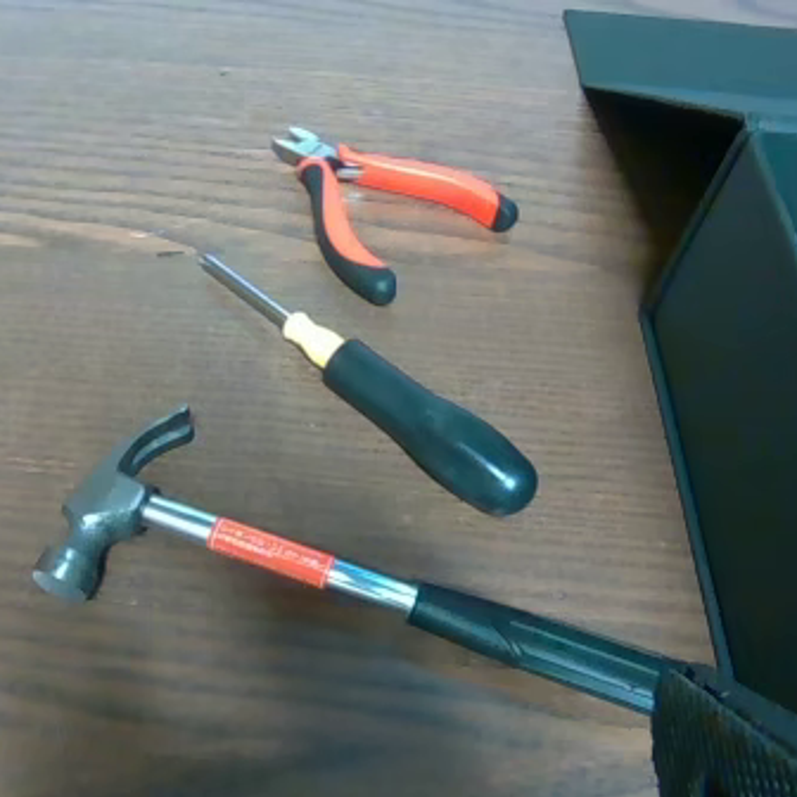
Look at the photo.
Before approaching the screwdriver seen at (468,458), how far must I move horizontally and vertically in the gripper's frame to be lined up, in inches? 2.1 in to the right and 1.4 in down.
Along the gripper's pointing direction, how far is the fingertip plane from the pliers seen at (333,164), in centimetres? 26.7 cm.
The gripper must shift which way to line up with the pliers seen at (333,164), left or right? Right.
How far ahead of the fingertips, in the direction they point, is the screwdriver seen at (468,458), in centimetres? 13.0 cm.
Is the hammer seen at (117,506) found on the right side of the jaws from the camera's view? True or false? False.
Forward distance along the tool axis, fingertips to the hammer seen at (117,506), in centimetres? 11.4 cm.
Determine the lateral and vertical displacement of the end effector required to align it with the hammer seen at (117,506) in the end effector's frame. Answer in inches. 1.9 in to the left and 1.7 in down.
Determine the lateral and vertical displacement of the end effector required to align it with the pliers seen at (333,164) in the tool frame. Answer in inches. 0.7 in to the right and 1.2 in up.
